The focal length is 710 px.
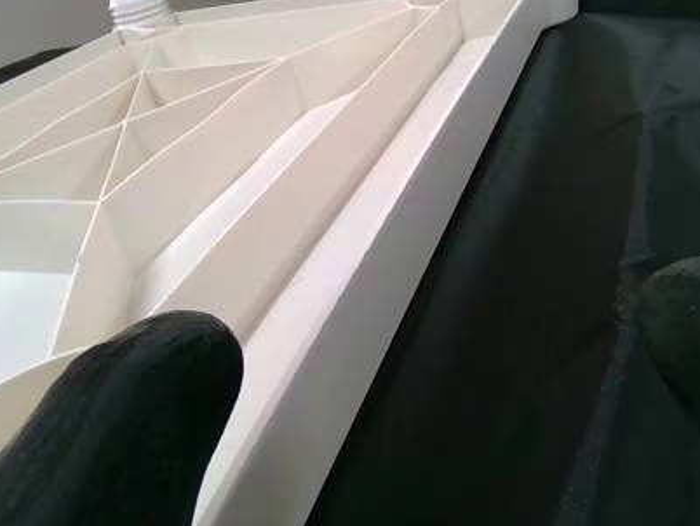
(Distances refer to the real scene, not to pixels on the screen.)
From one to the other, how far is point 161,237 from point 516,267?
0.138 metres

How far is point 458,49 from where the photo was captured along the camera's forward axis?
1.349 ft

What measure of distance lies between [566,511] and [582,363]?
0.049 m

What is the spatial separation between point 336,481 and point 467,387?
4.8 centimetres

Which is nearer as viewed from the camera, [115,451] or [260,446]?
[115,451]

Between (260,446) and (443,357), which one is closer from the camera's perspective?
(260,446)

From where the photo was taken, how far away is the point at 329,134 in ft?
0.829

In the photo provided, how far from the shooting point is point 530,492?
0.528 feet

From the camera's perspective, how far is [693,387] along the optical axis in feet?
0.291

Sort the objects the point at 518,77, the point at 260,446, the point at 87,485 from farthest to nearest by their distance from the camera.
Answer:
1. the point at 518,77
2. the point at 260,446
3. the point at 87,485

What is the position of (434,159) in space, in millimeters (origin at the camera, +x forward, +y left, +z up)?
(240, -29, 35)

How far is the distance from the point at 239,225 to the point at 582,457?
0.111 m

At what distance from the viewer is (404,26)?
1.317 feet

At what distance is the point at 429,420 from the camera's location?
0.598 feet

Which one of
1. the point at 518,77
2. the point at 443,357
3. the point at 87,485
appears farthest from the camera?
the point at 518,77

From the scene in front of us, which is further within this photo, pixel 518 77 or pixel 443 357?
pixel 518 77

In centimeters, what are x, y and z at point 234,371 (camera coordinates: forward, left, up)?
(10.1, 1.6, -1.5)

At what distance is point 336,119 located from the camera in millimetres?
259

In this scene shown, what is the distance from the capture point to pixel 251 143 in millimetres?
346

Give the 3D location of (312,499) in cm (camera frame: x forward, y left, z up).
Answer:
(15.6, 0.8, -5.1)

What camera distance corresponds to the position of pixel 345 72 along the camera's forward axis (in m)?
0.395

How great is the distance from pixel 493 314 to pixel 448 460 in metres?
0.059

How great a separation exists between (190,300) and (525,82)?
0.271 metres
